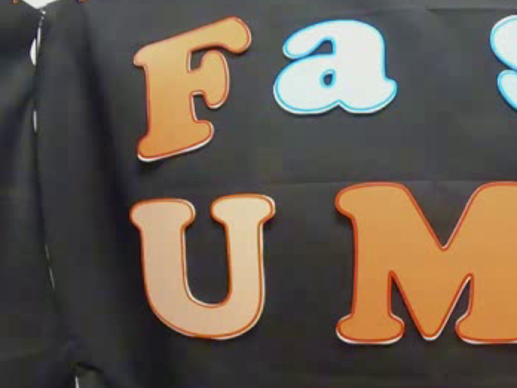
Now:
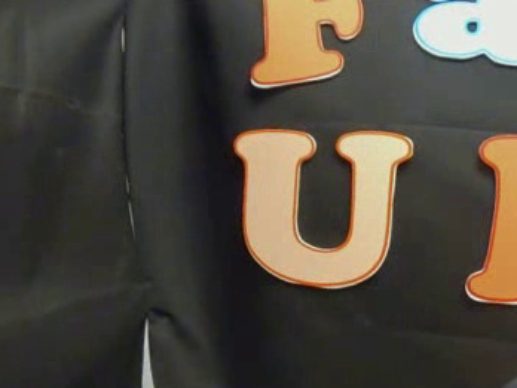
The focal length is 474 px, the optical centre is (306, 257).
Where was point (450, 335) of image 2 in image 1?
[331, 374]
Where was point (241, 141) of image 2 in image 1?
[135, 211]
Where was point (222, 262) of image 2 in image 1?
[136, 318]
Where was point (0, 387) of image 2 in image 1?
out of view
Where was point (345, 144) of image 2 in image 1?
[218, 209]
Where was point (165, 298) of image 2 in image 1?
[89, 353]
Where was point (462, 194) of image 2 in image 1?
[325, 244]
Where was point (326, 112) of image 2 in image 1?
[201, 179]
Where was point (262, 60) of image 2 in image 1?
[146, 134]
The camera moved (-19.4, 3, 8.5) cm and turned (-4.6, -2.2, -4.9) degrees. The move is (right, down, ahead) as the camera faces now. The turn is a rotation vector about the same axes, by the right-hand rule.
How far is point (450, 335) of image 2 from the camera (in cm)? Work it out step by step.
Same point in image 1: (331, 374)
Lens distortion: too large to triangulate
Depth by eye ≈ 80.7 cm
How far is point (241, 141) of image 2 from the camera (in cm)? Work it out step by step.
Same point in image 1: (135, 211)
Lens distortion: too large to triangulate
Depth by eye ≈ 89.5 cm
